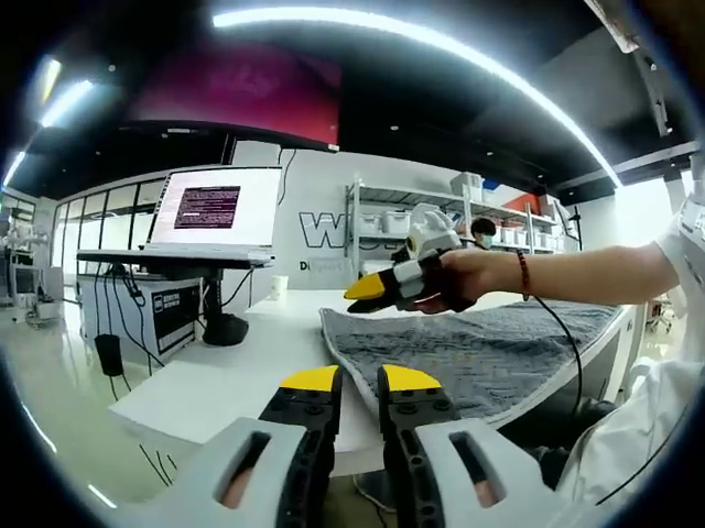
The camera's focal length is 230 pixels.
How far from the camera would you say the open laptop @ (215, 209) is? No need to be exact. It's 18 in away.
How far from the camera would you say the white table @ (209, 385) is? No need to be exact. It's 6 in away.
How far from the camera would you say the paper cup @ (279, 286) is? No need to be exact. It's 30 in away.
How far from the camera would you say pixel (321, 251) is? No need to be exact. It's 116 in away.
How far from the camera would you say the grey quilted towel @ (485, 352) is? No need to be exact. It's 9 in away.
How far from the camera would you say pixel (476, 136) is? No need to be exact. It's 111 in away.
